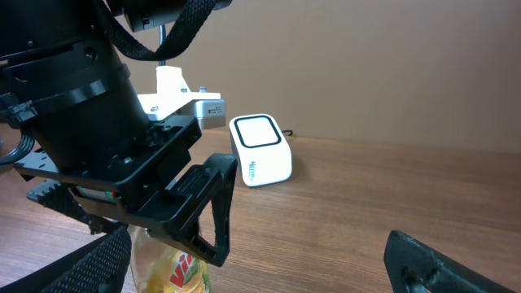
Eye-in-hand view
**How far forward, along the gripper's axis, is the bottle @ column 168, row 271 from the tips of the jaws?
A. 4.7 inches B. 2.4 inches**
B

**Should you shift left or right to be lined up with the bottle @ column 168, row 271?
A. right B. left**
B

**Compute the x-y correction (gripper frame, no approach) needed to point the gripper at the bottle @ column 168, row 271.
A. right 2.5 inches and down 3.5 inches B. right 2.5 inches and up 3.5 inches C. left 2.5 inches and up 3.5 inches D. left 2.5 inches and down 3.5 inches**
D

